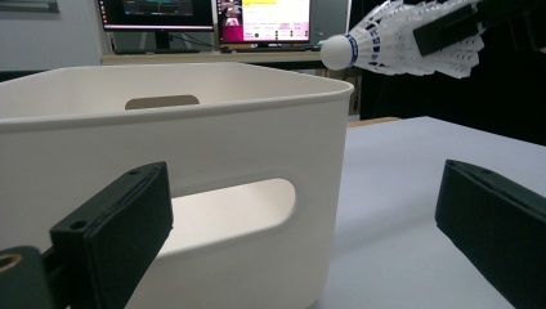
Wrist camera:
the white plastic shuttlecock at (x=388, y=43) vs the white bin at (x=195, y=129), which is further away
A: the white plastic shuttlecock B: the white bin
A: the white plastic shuttlecock
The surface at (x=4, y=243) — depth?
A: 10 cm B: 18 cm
A: 10 cm
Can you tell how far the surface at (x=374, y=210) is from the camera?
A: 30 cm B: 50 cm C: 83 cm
A: 30 cm
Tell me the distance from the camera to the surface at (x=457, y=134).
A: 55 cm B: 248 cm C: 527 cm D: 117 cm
A: 55 cm
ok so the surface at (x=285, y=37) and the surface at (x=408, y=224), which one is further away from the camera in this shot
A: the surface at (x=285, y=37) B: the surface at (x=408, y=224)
A: the surface at (x=285, y=37)
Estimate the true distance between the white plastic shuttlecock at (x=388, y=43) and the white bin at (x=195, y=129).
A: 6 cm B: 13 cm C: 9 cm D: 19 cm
D: 19 cm
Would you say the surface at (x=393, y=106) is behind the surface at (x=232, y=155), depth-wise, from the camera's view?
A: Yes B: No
A: Yes
